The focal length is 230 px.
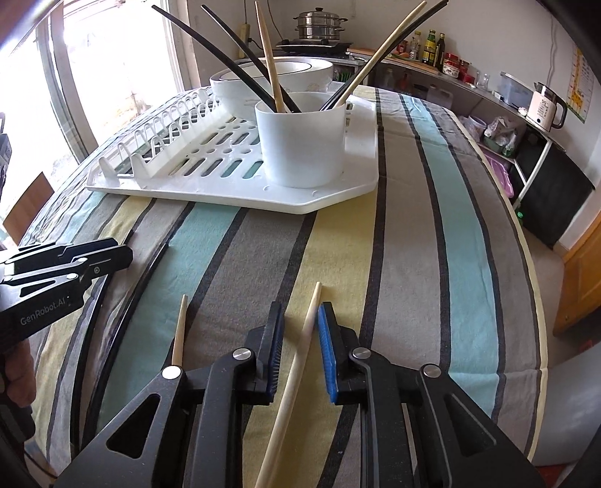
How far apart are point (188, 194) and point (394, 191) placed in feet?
0.57

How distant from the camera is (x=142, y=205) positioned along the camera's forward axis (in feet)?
0.62

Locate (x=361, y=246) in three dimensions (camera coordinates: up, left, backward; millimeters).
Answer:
(4, -43, -155)

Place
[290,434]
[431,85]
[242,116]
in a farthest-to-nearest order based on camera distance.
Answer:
[431,85] > [242,116] > [290,434]

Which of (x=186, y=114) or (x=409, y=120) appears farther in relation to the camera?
(x=186, y=114)

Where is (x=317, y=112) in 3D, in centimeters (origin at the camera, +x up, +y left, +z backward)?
(8.6, -1.2, -12.5)

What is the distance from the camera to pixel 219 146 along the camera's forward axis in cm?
23.2

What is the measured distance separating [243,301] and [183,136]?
230mm

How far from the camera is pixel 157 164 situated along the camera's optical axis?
0.21m

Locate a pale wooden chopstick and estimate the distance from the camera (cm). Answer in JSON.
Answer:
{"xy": [306, 330], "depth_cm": 12.2}

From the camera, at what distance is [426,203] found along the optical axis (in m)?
0.18

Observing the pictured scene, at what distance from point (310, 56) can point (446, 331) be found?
121.9 centimetres

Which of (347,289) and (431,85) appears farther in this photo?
(431,85)

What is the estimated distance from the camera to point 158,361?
10.9 cm

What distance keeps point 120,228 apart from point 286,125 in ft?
0.59

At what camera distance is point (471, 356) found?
103 mm

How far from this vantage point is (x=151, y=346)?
11.4 cm

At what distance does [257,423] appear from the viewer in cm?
9.3
